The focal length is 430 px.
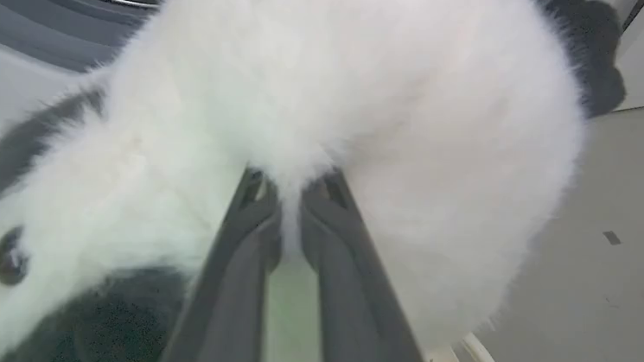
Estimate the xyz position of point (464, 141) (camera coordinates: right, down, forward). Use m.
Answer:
(0.033, -0.009, 0.100)

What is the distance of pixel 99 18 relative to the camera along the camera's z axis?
0.288 m

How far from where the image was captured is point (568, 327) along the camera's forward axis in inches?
21.14

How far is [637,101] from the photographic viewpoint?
75.0cm

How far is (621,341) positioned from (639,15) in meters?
0.443

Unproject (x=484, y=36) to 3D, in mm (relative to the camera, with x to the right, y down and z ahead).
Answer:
(38, -34, 98)

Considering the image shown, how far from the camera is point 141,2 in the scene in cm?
32.9

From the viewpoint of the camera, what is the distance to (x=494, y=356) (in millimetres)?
510

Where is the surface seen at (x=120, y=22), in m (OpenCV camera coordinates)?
(-0.153, -0.119, 0.299)

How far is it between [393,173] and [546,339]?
52.4 cm

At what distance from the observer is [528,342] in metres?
0.523

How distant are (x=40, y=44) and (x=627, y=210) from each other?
0.761 metres

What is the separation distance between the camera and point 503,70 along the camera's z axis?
0.101 meters

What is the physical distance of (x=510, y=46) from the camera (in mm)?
100

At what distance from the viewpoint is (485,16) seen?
97mm

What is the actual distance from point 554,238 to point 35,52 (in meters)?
0.641
